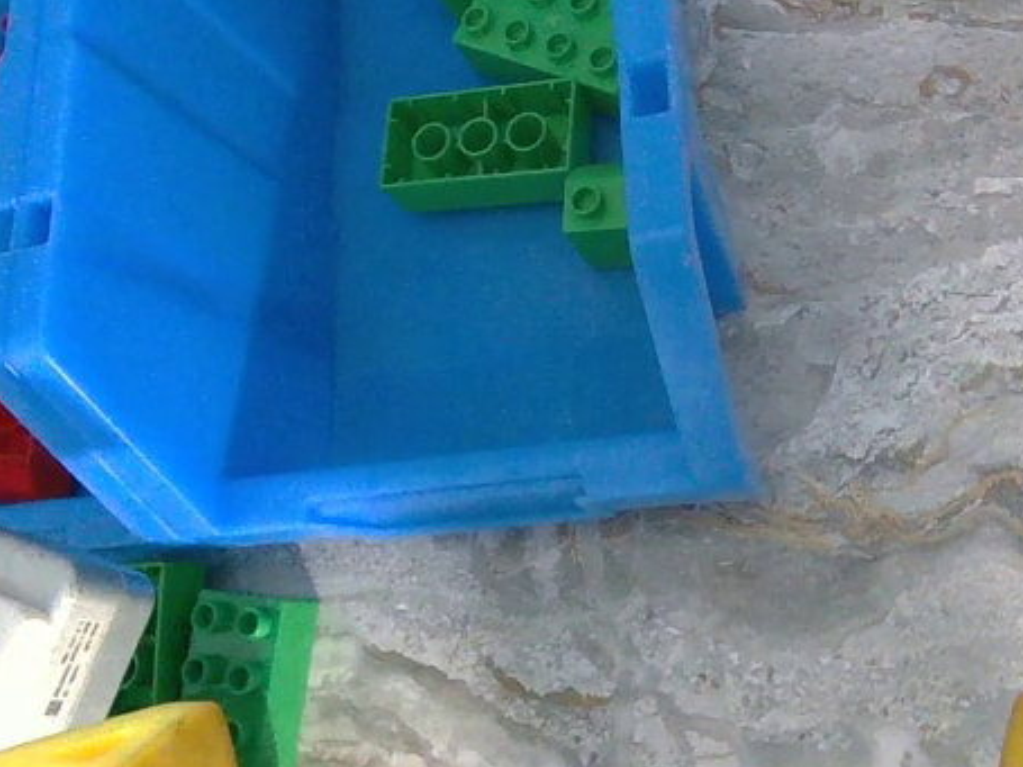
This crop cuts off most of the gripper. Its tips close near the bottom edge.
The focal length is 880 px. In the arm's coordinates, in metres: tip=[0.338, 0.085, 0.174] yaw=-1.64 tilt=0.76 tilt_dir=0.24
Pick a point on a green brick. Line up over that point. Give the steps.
Green brick: pixel (594, 205)
Where the gripper would land: (782, 687)
Gap right in the image: about -0.039 m
Gap up in the image: about 0.131 m
Image right, in the arm's axes = (cos(yaw), sin(yaw)) = (cos(-1.64), sin(-1.64)) = (-0.069, -0.998)
Image up, in the arm's axes = (-sin(yaw), cos(yaw)) = (0.998, -0.069)
Move = gap right * image right + gap up * image up = -0.039 * (-0.069, -0.998) + 0.131 * (0.998, -0.069) = (0.133, 0.030) m
Target = tip + move = (0.338, 0.085) + (0.133, 0.030) = (0.471, 0.115) m
Distance to move = sqrt(0.133^2 + 0.030^2) = 0.136 m
Lined up already (within 0.02 m)? 0.136 >= 0.02, so no
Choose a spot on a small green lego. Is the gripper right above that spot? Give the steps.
Small green lego: pixel (250, 655)
Where the gripper would land: (782, 687)
Gap right in the image: about -0.154 m
Gap up in the image: about 0.011 m
Image right, in the arm's axes = (cos(yaw), sin(yaw)) = (cos(-1.64), sin(-1.64)) = (-0.069, -0.998)
Image up, in the arm's axes = (-sin(yaw), cos(yaw)) = (0.998, -0.069)
Move = gap right * image right + gap up * image up = -0.154 * (-0.069, -0.998) + 0.011 * (0.998, -0.069) = (0.022, 0.153) m
Target = tip + move = (0.338, 0.085) + (0.022, 0.153) = (0.360, 0.238) m
Distance to move = sqrt(0.022^2 + 0.153^2) = 0.155 m
Lined up (within 0.02 m)? 0.155 >= 0.02, so no
